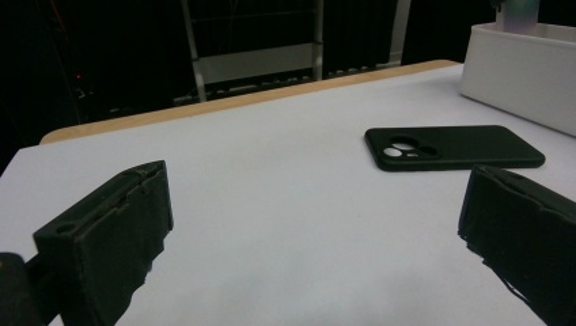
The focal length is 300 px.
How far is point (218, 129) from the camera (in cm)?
37.5
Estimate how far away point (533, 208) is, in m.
0.067
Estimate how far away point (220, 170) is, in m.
0.299
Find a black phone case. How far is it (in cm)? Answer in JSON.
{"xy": [420, 148], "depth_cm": 30.4}
